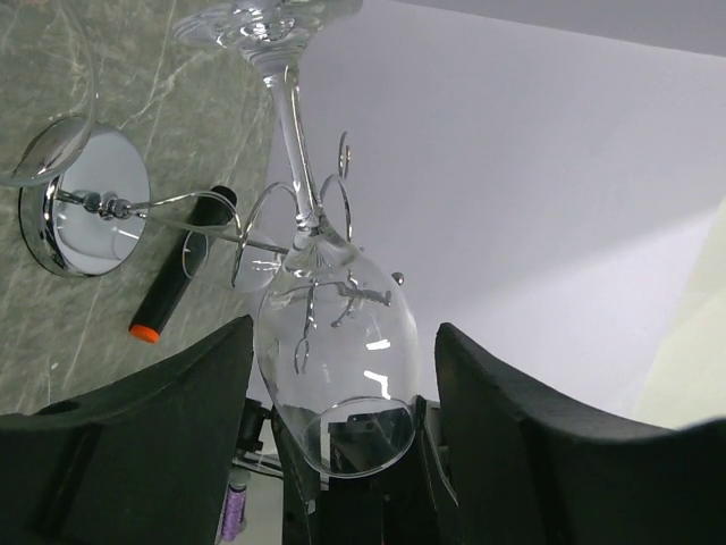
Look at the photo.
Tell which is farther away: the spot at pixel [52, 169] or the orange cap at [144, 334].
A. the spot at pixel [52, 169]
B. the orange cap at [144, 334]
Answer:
B.
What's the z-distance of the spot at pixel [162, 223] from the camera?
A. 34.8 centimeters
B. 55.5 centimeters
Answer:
B.
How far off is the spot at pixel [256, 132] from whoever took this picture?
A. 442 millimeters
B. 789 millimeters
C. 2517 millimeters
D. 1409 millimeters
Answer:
B.
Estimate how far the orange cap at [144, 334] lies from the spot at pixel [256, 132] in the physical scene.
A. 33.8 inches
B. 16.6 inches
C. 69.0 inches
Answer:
B.
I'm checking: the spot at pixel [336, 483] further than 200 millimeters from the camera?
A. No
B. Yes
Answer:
B.
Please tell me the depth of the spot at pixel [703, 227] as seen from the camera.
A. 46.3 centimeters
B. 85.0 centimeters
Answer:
B.
